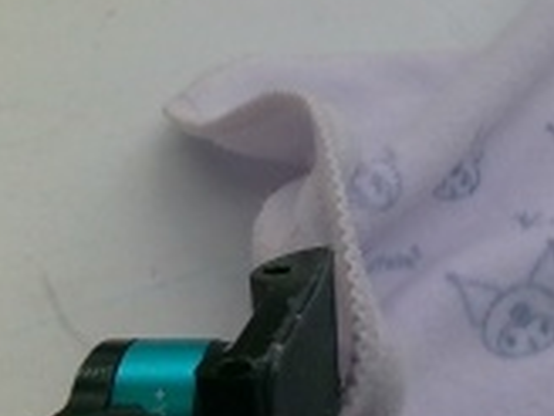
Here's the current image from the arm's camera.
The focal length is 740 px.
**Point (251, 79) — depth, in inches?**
8.5 in

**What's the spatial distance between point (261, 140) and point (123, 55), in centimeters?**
7.0 cm

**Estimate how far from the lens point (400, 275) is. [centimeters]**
17.5 cm

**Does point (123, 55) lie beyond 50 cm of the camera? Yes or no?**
no

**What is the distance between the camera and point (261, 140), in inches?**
7.7 in

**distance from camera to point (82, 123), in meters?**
0.223 m

